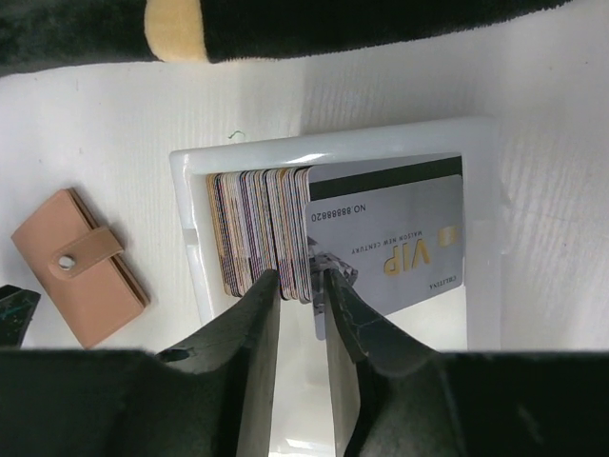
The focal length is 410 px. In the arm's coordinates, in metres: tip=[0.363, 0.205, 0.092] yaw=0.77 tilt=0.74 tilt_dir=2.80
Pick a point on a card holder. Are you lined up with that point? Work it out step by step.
Card holder: pixel (72, 249)
Going straight down, the gripper lands at: (306, 270)
Offset right in the picture: about -0.181 m
Offset up in the picture: about -0.025 m, ignoring height (the point only appears above the landing spot because of the viewpoint)
Picture right, in the arm's axes = (cos(yaw), sin(yaw)) = (cos(0.77), sin(0.77)) = (0.718, 0.696)
Picture up, in the arm's axes = (-sin(yaw), cos(yaw)) = (-0.696, 0.718)
Move = offset right * picture right + offset up * picture up = -0.181 * (0.718, 0.696) + (-0.025) * (-0.696, 0.718) = (-0.113, -0.144) m
New position = tip + move = (0.363, 0.205) + (-0.113, -0.144) = (0.250, 0.061) m
Length of the move = sqrt((-0.113)^2 + (-0.144)^2) = 0.183 m
Lined up (within 0.02 m)? 0.183 >= 0.02, so no
